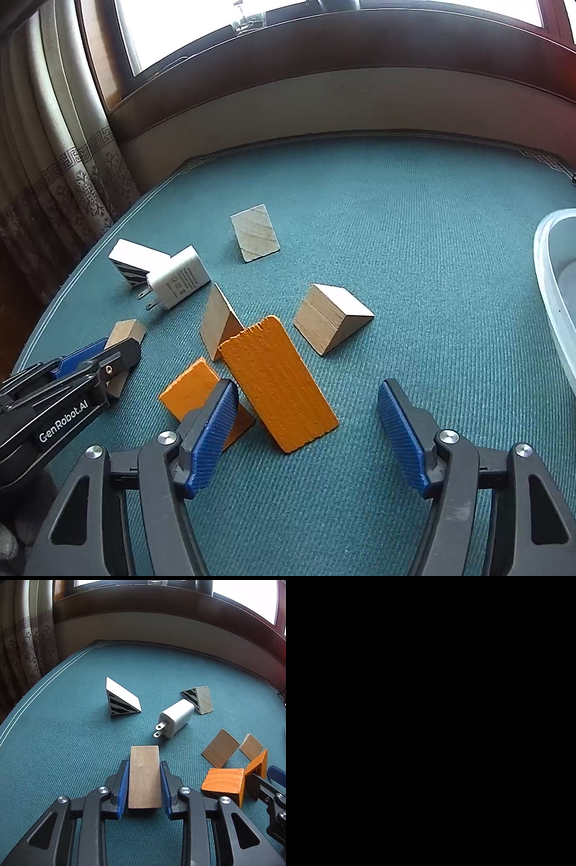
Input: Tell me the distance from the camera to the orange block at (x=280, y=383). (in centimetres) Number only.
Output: 11.1
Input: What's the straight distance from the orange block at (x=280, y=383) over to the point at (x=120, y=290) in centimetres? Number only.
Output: 22.5
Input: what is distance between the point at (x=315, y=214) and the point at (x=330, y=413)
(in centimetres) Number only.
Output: 17.9
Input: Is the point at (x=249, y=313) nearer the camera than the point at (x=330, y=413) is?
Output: No
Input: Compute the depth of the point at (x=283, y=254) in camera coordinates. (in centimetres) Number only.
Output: 21.2
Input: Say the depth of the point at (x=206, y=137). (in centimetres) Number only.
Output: 50.6
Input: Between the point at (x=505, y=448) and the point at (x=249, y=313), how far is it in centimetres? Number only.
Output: 16.8
